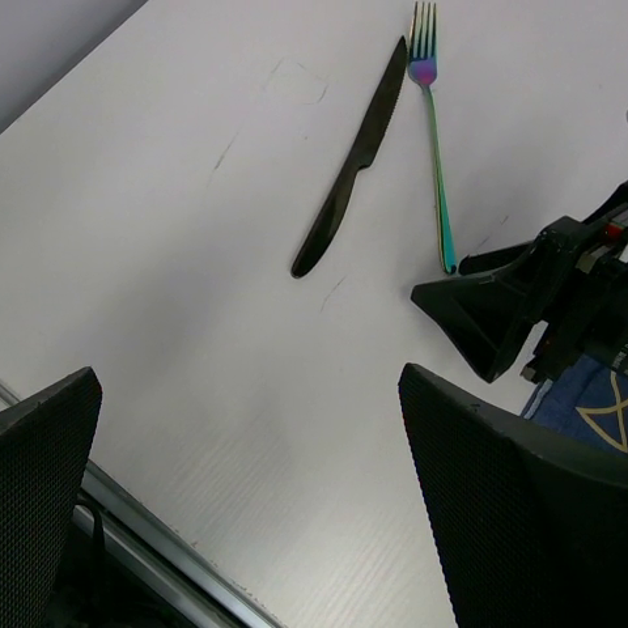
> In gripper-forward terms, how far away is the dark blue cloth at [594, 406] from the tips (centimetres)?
9.8
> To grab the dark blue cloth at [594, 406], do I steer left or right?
right
